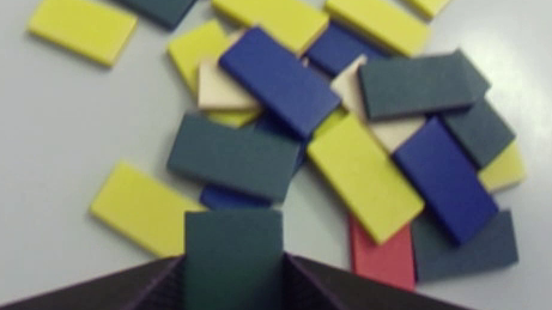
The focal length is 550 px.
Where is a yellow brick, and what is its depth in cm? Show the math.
Location: (140, 207)
Edges: (129, 240), (162, 183)
Size in the image = √((162 − 129)² + (240 − 183)²) = 66 px
True size ≈ 2.3 cm
Distance = focal length × true size ÷ size in the image = 550 × 2.3 ÷ 66 = 19.2 cm
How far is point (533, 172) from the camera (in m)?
0.19
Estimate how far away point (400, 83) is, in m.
0.19
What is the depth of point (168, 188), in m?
0.19
